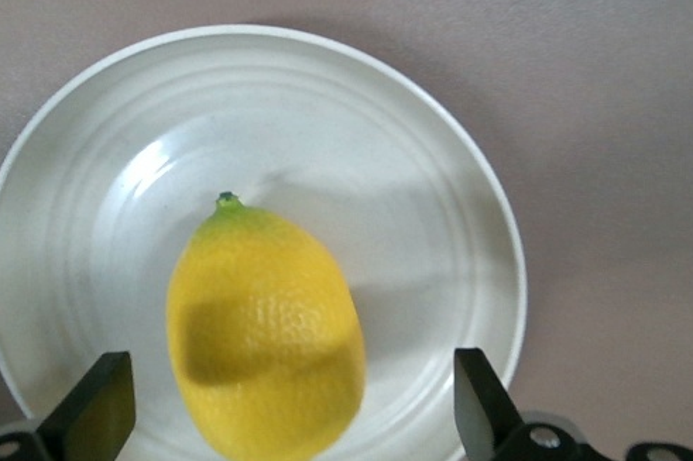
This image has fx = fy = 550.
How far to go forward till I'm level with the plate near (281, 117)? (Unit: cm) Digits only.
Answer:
4.5
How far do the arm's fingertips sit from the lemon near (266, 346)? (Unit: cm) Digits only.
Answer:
1.1
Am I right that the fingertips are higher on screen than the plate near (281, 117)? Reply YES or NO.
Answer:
NO
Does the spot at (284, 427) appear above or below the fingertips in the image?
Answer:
below
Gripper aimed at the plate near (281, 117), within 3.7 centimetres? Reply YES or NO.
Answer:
NO
